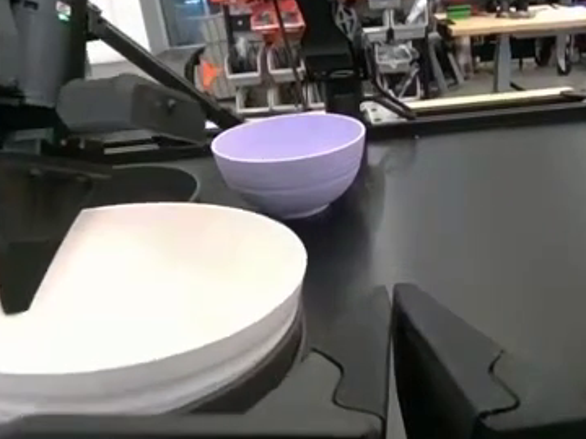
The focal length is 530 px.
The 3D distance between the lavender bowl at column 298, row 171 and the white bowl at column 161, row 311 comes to 0.206 metres.
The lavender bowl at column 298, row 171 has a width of 0.128 metres.
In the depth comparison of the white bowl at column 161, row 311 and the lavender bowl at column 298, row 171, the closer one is the white bowl.
